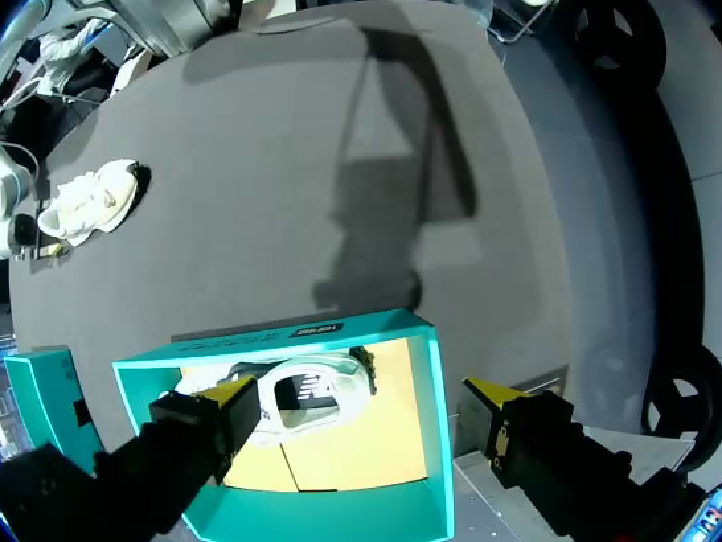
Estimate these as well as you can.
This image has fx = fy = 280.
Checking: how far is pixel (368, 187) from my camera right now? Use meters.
about 0.37m

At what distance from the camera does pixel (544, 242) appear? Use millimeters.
about 368mm

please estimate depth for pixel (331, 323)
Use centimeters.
about 33cm

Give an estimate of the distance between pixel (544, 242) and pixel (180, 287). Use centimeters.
about 57cm

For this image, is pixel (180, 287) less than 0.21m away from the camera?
no

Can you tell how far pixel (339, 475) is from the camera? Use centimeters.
about 35cm

